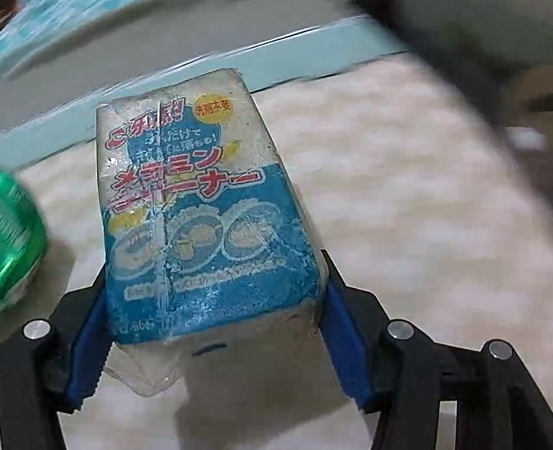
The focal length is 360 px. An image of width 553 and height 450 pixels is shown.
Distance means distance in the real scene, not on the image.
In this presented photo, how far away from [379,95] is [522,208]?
0.408 ft

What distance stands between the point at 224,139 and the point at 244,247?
40mm

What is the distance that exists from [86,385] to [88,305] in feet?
0.07

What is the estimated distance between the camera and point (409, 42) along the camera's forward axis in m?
0.52

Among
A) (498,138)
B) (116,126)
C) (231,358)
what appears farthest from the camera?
(498,138)

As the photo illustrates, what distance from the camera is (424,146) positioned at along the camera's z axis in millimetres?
195

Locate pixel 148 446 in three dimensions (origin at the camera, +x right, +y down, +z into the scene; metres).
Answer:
(-0.047, 0.094, 0.123)

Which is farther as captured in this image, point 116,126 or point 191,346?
point 116,126

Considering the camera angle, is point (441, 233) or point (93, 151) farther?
point (93, 151)

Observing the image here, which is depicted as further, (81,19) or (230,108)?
(81,19)

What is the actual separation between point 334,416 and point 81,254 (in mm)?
157

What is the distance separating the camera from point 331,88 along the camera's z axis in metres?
0.24

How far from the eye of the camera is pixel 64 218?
205mm

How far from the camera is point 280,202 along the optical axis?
109mm

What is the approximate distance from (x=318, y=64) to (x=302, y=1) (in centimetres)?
16.2

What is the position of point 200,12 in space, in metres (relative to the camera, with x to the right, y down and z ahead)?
(-0.091, -0.270, 0.399)

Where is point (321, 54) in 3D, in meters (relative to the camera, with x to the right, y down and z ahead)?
(0.042, -0.140, 0.278)

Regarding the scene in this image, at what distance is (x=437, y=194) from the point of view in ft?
0.57

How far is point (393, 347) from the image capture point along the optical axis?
0.247 ft

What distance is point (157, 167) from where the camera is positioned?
11.0 cm

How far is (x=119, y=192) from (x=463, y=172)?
170mm

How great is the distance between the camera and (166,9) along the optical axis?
0.42m

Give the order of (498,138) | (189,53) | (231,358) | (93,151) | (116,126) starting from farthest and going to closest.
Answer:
(189,53)
(93,151)
(498,138)
(231,358)
(116,126)
